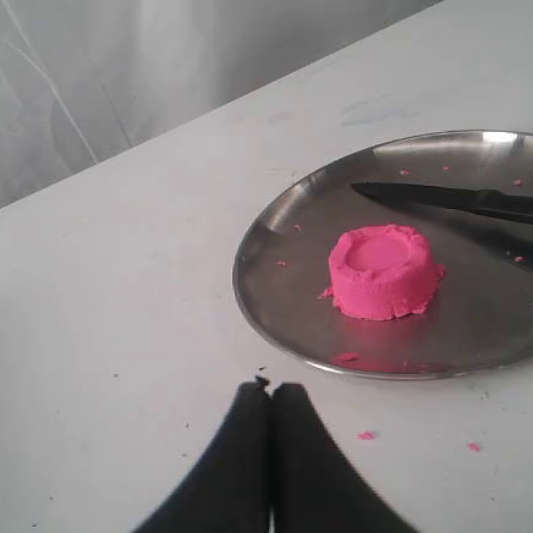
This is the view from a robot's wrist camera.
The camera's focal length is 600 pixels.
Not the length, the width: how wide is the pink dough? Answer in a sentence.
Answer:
To fit around the pink dough, the fingers should spread 6.7 cm.
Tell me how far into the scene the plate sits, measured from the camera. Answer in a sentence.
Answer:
The range from the camera to the plate is 39.3 cm.
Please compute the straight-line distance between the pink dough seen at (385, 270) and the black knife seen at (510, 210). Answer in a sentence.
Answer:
Measured in 3D, the distance from the pink dough to the black knife is 8.9 cm.
